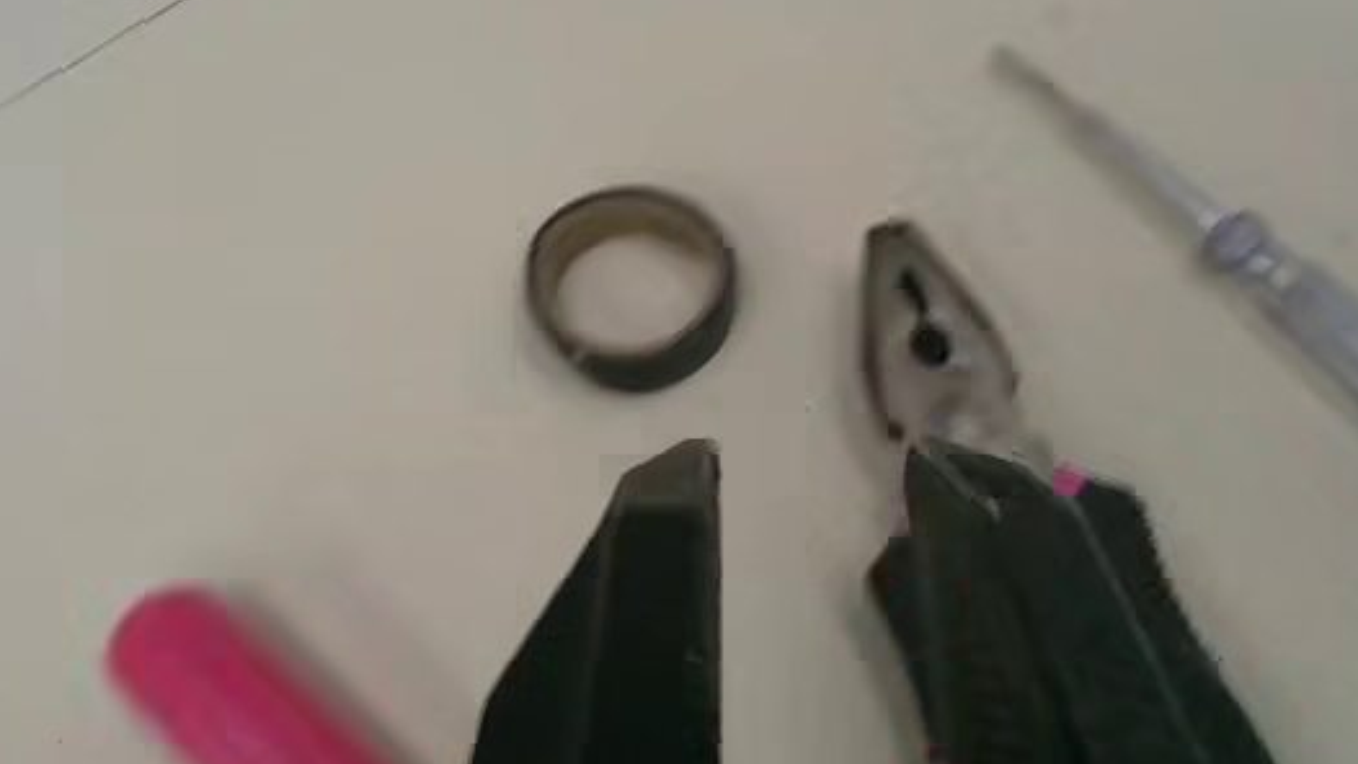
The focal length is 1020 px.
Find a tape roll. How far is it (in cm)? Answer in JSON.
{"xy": [610, 215], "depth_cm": 21.4}
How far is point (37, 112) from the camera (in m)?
0.252
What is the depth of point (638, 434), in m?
0.197
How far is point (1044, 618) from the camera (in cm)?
6.7
